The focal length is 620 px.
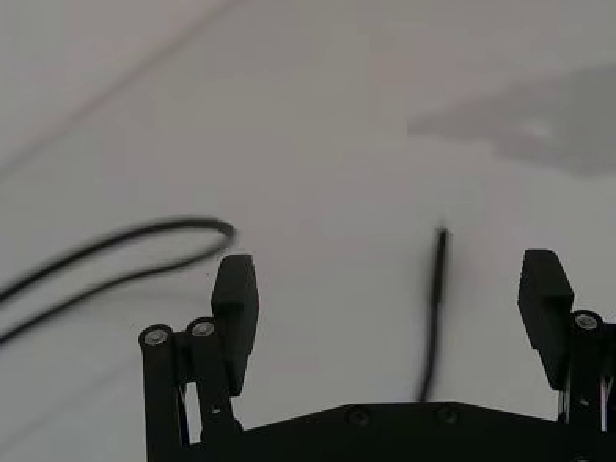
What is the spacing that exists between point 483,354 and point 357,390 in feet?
0.178

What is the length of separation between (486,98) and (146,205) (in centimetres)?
22.1

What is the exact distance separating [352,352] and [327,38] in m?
0.302

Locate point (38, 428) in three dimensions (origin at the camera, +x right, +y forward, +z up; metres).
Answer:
(-0.120, 0.292, -0.089)

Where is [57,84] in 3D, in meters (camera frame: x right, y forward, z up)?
(-0.194, 0.497, 0.115)

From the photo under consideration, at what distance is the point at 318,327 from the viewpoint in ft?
0.948

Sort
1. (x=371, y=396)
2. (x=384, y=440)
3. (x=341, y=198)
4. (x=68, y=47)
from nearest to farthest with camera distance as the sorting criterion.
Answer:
(x=384, y=440) < (x=371, y=396) < (x=341, y=198) < (x=68, y=47)

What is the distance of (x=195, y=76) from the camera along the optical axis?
1.677 ft

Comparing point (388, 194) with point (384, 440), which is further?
point (388, 194)

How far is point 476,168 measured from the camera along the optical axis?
330 millimetres

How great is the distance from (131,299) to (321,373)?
4.86 inches

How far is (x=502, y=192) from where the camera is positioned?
1.022 ft

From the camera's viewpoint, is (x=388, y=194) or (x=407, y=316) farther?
(x=388, y=194)

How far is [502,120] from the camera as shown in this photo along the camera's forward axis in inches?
13.87

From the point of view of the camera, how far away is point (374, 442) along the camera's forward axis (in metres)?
0.110

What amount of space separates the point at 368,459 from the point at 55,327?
0.271m

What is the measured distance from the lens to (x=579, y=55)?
14.65 inches

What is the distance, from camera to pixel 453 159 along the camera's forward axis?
0.341 m

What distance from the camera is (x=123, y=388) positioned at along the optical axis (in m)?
0.297

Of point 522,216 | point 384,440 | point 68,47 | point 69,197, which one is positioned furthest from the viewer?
point 68,47

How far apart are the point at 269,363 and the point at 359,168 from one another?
0.132m

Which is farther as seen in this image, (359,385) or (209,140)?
(209,140)

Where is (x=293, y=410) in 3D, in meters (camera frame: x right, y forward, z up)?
(-0.006, 0.262, -0.075)
